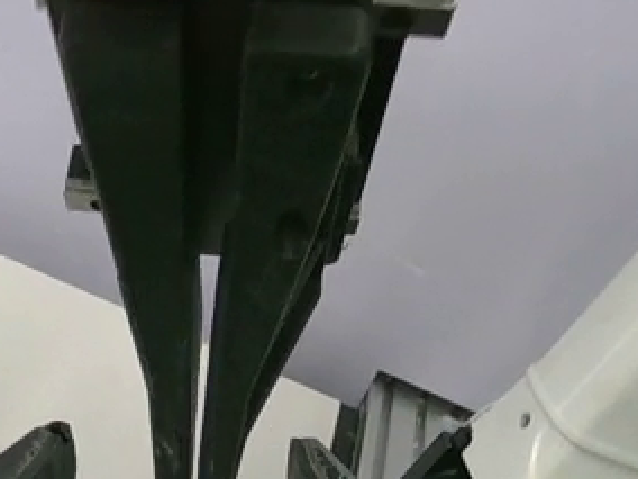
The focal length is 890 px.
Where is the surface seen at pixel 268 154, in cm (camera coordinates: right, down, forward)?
(-1.0, -1.6, 17.3)

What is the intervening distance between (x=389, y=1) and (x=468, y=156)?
499 millimetres

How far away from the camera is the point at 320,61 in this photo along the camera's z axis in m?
0.161

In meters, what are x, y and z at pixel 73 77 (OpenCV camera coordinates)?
(-0.046, -0.030, 0.163)

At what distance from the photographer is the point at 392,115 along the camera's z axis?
25.99 inches

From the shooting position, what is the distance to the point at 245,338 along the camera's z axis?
18.9 centimetres

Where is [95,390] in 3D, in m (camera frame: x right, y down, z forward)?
(-0.152, 0.102, 0.582)

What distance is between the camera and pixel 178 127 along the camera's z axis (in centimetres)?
17.0

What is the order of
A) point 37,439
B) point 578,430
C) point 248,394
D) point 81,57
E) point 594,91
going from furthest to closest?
point 594,91
point 578,430
point 248,394
point 81,57
point 37,439

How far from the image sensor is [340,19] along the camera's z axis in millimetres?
163

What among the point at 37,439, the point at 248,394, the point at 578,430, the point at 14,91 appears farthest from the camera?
the point at 14,91

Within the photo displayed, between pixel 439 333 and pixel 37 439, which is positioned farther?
pixel 439 333

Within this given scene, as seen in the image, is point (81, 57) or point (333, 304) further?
point (333, 304)

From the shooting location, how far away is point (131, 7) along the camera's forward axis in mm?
160

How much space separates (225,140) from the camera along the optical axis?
0.184 meters

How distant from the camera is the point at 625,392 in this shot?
35.5 cm

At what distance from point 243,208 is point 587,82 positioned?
50.7 centimetres

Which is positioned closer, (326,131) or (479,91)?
(326,131)

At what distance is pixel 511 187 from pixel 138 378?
11.88 inches

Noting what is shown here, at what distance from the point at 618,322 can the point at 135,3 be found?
26.0 centimetres

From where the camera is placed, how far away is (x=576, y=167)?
2.161 ft

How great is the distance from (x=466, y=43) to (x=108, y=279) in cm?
34.0

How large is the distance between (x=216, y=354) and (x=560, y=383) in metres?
0.221
